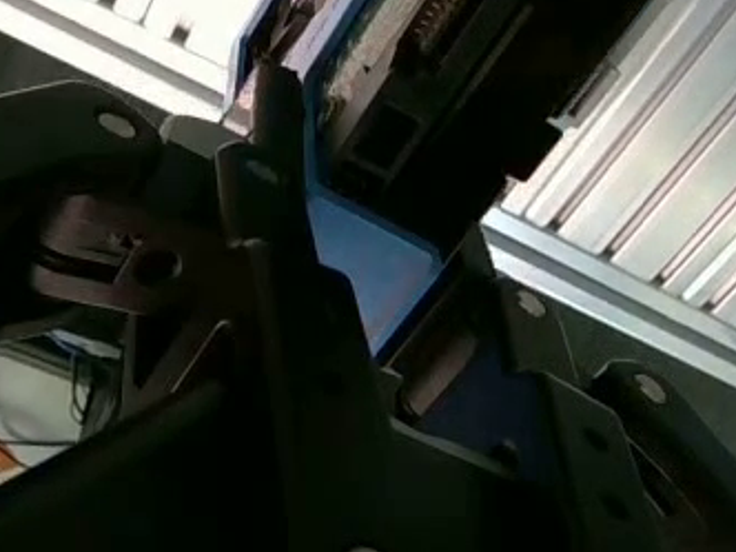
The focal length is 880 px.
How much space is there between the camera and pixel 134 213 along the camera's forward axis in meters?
0.106

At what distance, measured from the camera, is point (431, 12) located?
0.129 metres

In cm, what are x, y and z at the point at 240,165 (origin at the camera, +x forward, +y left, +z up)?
(11.6, 1.7, 1.5)

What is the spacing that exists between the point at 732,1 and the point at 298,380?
43.5cm

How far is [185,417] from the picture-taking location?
83 mm

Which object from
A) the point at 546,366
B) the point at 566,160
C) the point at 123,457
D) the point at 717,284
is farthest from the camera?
the point at 717,284

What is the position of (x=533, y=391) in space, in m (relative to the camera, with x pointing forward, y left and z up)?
(0.108, -0.019, -0.014)

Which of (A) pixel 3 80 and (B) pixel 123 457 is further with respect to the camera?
(A) pixel 3 80

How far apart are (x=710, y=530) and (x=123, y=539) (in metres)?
0.076

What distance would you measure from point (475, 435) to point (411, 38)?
58 mm

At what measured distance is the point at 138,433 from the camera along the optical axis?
7.9 cm

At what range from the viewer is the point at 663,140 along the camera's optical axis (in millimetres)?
491

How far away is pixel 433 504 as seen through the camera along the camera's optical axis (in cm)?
8.8

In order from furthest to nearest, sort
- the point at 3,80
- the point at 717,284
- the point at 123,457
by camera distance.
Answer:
the point at 3,80, the point at 717,284, the point at 123,457

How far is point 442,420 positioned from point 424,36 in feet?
0.184

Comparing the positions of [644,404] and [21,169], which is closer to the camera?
[21,169]

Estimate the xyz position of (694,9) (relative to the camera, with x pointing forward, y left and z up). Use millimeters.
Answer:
(450, -164, 134)

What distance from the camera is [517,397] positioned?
4.36 inches

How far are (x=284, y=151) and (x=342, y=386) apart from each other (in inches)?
1.92

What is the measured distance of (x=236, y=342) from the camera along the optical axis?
94 mm

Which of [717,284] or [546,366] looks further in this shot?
[717,284]

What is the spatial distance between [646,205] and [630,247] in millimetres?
28

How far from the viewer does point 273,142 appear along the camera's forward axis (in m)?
0.128
